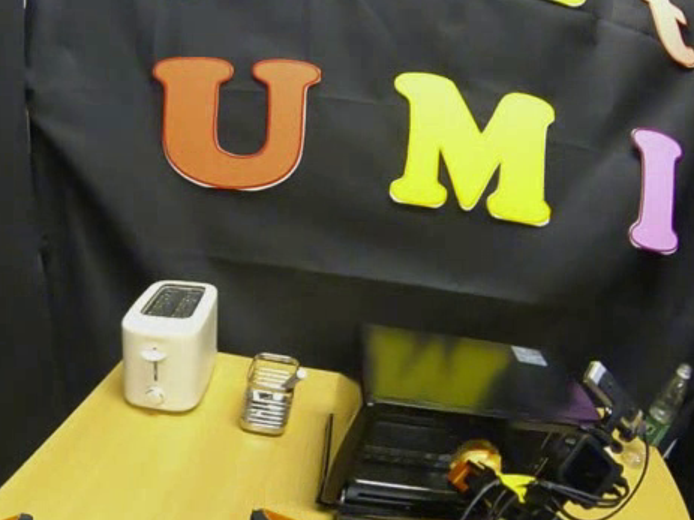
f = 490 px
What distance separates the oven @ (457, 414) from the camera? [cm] 47.3
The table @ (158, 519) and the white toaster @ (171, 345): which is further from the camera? white toaster
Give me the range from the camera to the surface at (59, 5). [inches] 28.2
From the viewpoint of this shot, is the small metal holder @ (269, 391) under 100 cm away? yes
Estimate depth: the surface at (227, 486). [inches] 20.3
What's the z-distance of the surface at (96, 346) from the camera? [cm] 93.7
